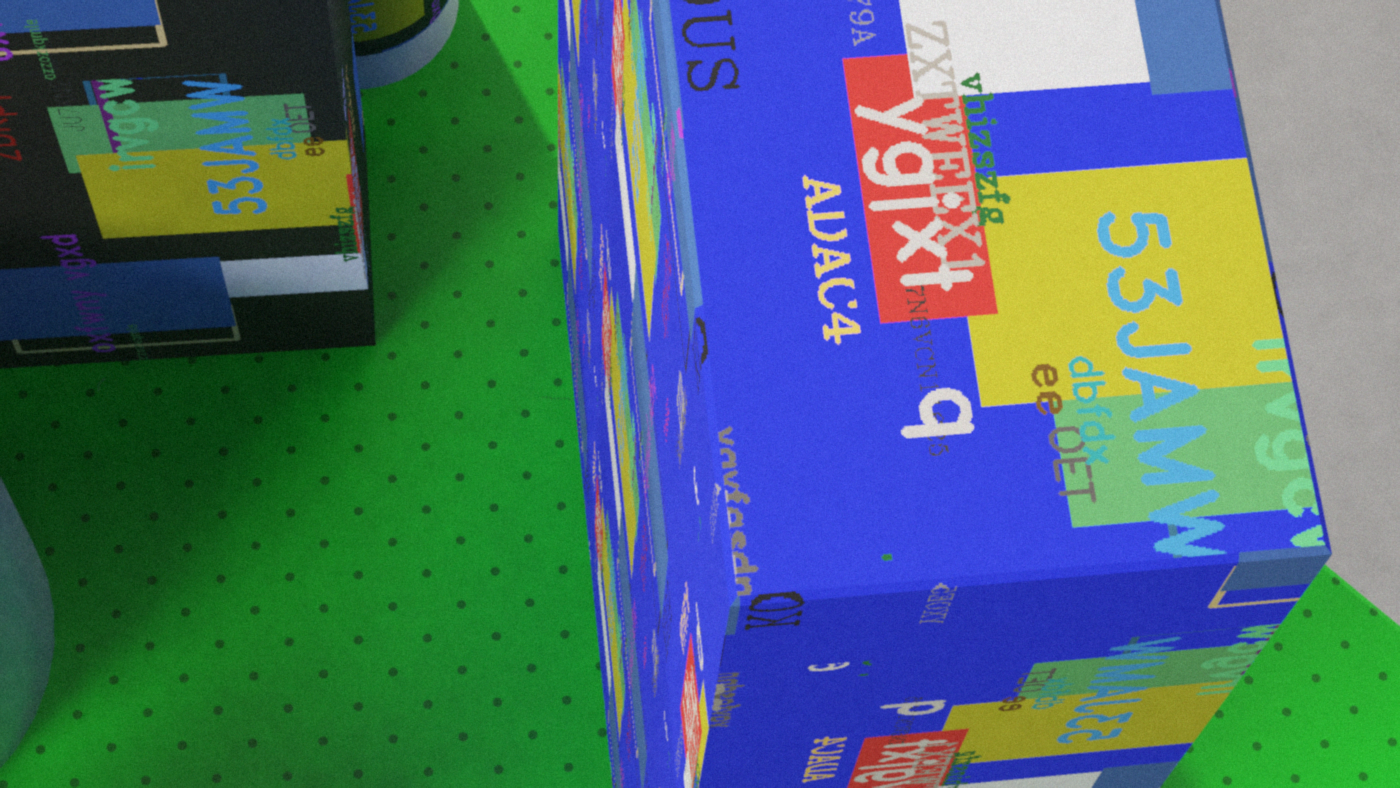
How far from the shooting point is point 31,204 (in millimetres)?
549

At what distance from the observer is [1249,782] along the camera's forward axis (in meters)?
0.596

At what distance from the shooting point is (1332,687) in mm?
605

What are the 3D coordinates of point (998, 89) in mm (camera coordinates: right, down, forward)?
(32, -33, 307)

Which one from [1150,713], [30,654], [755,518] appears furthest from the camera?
[30,654]

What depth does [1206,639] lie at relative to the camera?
31.2cm

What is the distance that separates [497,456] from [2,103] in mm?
147

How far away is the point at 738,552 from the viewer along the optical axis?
0.285m

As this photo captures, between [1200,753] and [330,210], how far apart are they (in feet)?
0.694

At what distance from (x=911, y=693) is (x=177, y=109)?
249 mm

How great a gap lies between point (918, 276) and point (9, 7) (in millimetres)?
237

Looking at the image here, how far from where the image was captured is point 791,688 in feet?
1.024

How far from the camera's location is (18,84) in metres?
0.507

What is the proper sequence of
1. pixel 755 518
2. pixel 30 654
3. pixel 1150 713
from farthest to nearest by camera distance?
pixel 30 654 → pixel 1150 713 → pixel 755 518

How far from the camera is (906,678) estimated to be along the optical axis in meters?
0.313

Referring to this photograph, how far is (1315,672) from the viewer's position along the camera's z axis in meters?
0.606

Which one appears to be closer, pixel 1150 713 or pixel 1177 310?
pixel 1177 310

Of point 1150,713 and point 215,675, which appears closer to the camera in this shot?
point 1150,713

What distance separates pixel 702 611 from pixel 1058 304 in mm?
54

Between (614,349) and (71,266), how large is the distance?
169 mm

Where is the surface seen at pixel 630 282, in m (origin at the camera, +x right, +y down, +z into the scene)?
(-0.010, -0.015, 0.398)

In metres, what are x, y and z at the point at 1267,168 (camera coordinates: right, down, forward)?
(0.321, -0.128, 1.626)
